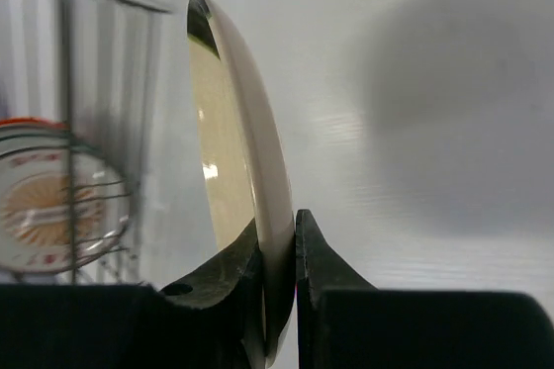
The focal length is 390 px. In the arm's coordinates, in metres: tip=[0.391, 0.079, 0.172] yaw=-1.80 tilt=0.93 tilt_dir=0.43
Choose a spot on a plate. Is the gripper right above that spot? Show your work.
Plate: at (22, 232)
Going straight down, the gripper lands at: (433, 165)
Gap right in the image ≈ -0.421 m
Gap up in the image ≈ -0.110 m
Image right, in the arm's axes = (cos(yaw), sin(yaw)) = (cos(-1.80), sin(-1.80)) = (-0.227, -0.974)
Image up, in the arm's axes = (-sin(yaw), cos(yaw)) = (0.974, -0.227)
Move = gap right · image right + gap up · image up = -0.421 · (-0.227, -0.974) + (-0.110) · (0.974, -0.227) = (-0.012, 0.435) m
Target = tip + move = (0.391, 0.079) + (-0.012, 0.435) = (0.379, 0.514) m
Length of the move = √((-0.012)² + 0.435²) = 0.435 m
Lined up (within 0.02 m)? 0.435 ≥ 0.02, so no
